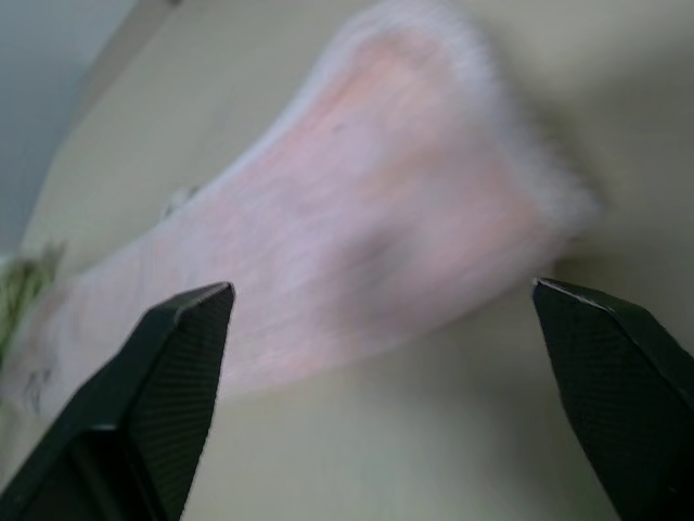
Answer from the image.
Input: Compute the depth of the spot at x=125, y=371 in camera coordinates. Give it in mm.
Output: 62 millimeters
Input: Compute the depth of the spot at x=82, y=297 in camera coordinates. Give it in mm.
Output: 335 millimeters
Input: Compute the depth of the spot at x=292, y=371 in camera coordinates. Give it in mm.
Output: 162 millimeters
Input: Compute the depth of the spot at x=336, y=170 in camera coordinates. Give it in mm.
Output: 173 millimeters
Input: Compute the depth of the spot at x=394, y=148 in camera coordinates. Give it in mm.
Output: 153 millimeters
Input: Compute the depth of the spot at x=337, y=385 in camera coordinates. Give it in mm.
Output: 145 millimeters
